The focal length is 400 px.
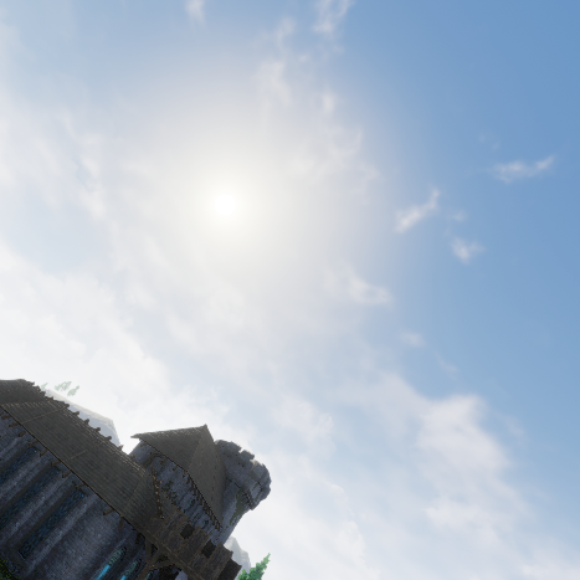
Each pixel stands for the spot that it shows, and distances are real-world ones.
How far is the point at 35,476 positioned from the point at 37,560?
5952 mm

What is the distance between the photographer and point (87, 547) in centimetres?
2299

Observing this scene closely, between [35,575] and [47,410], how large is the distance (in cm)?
1307

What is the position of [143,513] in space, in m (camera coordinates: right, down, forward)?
(-10.62, 16.16, 26.92)

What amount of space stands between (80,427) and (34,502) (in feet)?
21.1

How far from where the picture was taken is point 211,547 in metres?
27.0

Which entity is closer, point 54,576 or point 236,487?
point 54,576

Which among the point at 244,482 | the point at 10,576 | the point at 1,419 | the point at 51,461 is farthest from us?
the point at 244,482

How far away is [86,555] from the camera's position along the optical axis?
22909mm

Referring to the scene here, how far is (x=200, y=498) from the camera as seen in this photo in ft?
128

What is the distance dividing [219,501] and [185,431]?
11.3 metres

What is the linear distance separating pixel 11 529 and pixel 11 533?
25 centimetres

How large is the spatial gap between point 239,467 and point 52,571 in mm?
29279

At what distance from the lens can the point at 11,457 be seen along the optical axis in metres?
27.5

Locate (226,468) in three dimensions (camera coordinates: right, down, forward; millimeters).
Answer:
(-8402, 23314, 49637)

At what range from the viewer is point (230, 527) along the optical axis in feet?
159

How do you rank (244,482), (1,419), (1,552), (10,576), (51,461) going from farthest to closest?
(244,482) > (1,419) > (51,461) > (1,552) > (10,576)

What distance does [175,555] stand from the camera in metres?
24.0

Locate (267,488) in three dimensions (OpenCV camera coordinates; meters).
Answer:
(-3.35, 27.80, 53.63)

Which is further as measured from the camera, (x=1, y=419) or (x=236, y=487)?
(x=236, y=487)

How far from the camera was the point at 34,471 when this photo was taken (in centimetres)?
2667

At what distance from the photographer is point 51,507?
970 inches
